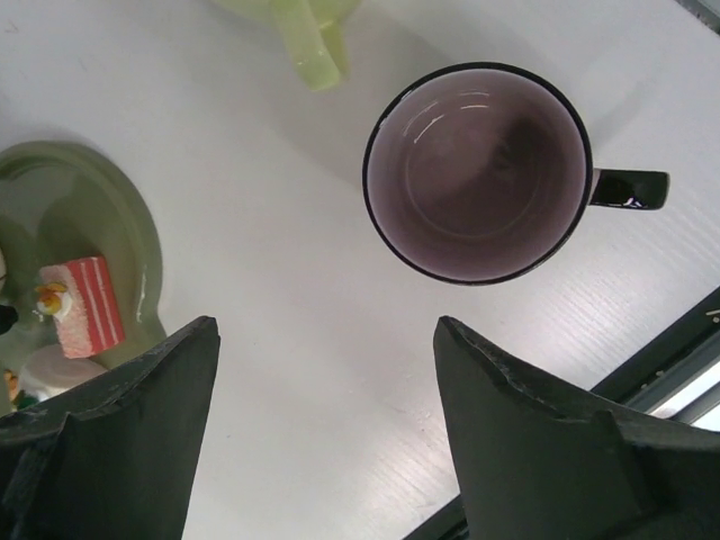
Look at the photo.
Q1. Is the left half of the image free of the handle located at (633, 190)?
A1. yes

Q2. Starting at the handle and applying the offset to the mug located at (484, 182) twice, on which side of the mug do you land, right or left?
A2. left

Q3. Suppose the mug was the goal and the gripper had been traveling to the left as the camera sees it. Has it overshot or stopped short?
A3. overshot

